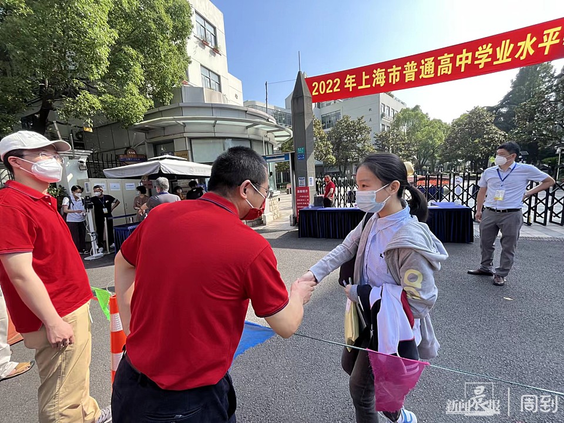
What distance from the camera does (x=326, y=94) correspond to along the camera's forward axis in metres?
8.60

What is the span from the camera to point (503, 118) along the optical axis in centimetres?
3647

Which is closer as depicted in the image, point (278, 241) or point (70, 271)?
point (70, 271)

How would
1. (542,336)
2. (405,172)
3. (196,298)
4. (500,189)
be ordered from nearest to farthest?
1. (196,298)
2. (405,172)
3. (542,336)
4. (500,189)

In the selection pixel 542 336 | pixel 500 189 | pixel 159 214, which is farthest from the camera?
pixel 500 189

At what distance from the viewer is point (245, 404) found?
2.11 metres

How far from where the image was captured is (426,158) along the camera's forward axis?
39.5 metres

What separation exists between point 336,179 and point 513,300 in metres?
7.71

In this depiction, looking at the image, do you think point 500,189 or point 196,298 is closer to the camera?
point 196,298

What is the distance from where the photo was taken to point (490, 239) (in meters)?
4.09

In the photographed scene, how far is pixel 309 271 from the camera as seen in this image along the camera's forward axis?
1733mm

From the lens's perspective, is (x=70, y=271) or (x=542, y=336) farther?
(x=542, y=336)

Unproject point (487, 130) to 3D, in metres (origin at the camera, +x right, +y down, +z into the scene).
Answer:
(21.17, -8.33, 27.73)

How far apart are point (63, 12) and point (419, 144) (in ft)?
128

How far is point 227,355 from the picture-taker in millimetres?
1006

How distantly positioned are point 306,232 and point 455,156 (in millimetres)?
31284

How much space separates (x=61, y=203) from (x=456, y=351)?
33.3 feet

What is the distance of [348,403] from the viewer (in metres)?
2.04

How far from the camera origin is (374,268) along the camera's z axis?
154cm

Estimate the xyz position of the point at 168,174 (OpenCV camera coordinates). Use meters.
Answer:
(-3.22, -1.06, 7.63)

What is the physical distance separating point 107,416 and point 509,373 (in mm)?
3195

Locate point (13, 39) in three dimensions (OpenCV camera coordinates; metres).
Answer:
(-6.68, -4.28, 6.70)

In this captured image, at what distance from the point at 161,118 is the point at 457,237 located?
35.9 ft
